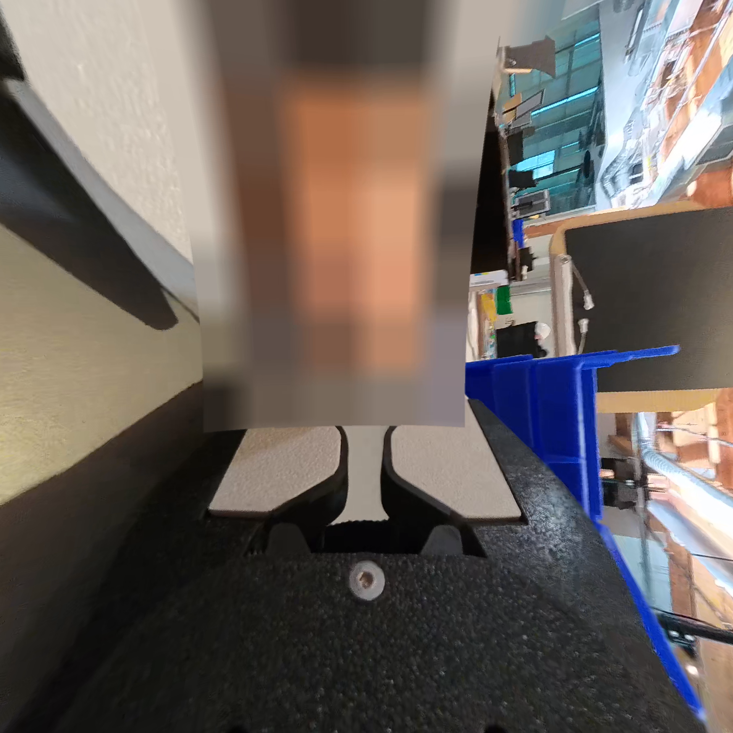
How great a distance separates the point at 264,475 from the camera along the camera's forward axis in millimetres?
71

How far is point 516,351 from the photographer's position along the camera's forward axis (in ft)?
8.860

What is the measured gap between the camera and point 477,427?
86 millimetres

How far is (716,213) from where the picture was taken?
0.491m

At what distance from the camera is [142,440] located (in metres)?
0.090

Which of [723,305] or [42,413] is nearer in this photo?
[42,413]

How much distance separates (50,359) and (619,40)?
26.170 ft

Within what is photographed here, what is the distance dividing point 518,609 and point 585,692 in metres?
0.010

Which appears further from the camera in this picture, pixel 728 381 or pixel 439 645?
pixel 728 381

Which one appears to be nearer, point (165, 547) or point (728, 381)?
point (165, 547)

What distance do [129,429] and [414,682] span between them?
0.091m

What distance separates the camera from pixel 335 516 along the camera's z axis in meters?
0.078

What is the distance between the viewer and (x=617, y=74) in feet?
16.057

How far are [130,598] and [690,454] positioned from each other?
23.878 feet

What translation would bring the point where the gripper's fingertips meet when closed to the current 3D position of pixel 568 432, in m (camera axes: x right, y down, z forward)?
(0.130, 0.051, 0.053)

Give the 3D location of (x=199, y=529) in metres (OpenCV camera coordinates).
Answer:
(-0.033, 0.032, 0.060)

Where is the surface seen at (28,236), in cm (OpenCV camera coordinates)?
(-7.9, -3.0, 7.2)

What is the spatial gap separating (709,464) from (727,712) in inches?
135.61

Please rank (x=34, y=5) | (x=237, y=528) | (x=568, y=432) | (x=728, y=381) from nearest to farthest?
(x=34, y=5), (x=237, y=528), (x=568, y=432), (x=728, y=381)

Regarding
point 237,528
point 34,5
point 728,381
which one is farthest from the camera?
point 728,381

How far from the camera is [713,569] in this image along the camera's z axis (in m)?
3.156

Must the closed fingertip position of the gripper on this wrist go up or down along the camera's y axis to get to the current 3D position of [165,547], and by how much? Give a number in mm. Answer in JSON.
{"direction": "down", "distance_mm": 42}

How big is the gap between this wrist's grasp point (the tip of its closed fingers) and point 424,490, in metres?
0.085

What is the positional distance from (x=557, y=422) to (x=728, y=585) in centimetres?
480.4

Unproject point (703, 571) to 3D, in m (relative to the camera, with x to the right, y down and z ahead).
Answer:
(4.927, 2.997, 4.492)

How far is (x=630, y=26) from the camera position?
4680 mm

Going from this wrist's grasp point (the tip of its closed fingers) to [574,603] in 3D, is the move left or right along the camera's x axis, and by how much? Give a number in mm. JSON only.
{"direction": "right", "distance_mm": 35}
